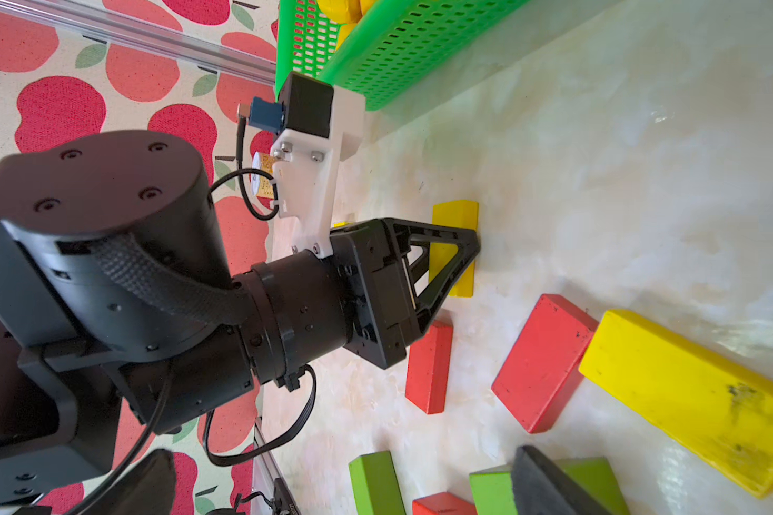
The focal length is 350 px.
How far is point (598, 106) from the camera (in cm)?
17.1
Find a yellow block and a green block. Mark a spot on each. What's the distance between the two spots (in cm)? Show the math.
Yellow block: pixel (724, 411), depth ≈ 11.7 cm
Green block: pixel (373, 472), depth ≈ 29.9 cm
Gap across the image ≈ 15.3 cm
Depth gap = 29.9 - 11.7 = 18.2 cm
Straight-line distance = sqrt(gap across the image^2 + depth gap^2) = sqrt(15.3^2 + 18.2^2) = 23.8 cm
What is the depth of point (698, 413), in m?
0.12
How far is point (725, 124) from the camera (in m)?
0.13
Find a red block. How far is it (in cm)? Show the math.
Pixel: (538, 378)
Edges: (516, 419), (577, 307)
Apparent size = sqrt((577 - 516)^2 + (419 - 307)^2) = 128 px
Actual size ≈ 6.3 cm
Distance = focal length * actual size / apparent size = 350 * 6.3 / 128 = 17.2 cm
